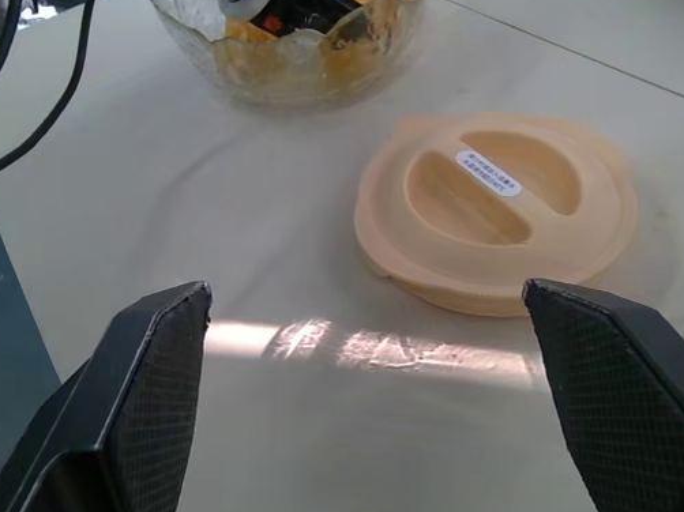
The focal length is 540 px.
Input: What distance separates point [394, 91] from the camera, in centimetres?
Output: 37.5
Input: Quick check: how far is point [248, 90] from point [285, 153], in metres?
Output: 0.059
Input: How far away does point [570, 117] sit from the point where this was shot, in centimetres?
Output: 34.0
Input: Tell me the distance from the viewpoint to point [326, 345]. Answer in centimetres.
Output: 25.0
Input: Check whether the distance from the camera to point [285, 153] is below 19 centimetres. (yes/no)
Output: No
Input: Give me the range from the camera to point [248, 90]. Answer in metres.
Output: 0.365
